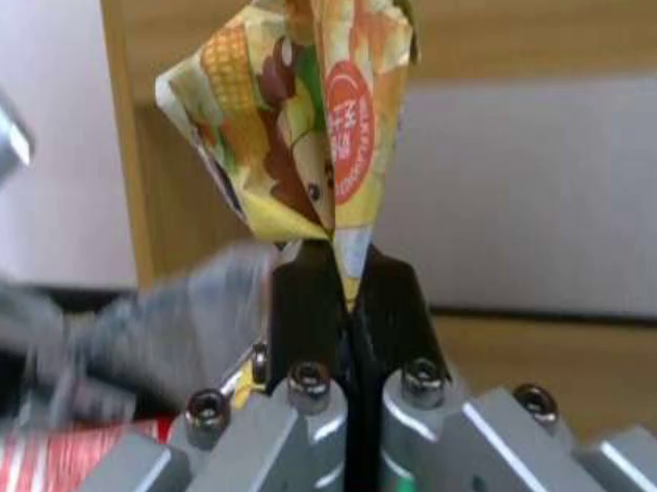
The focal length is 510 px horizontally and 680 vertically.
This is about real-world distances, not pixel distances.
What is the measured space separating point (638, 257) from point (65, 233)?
980 millimetres

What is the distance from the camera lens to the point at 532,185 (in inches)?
29.99

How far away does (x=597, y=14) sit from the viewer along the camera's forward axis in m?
0.28

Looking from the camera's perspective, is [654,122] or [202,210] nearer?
[202,210]

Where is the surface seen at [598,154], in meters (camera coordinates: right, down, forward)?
(0.374, -0.096, 0.735)

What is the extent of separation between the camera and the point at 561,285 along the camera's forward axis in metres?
0.80

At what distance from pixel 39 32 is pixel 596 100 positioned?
2.918 ft

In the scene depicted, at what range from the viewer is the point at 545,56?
0.29 meters

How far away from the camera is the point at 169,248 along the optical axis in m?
0.39

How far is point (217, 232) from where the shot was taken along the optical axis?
1.518 feet

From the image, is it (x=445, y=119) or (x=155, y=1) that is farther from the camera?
(x=445, y=119)

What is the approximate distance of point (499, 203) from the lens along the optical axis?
777 millimetres

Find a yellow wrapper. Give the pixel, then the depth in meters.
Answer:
(302, 97), 0.130 meters

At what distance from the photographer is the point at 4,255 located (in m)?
1.00

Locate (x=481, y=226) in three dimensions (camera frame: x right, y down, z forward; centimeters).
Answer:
(23.1, -2.3, 79.2)

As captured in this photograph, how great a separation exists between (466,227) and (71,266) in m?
0.75

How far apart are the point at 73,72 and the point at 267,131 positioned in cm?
86.1

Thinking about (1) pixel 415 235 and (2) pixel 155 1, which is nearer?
(2) pixel 155 1
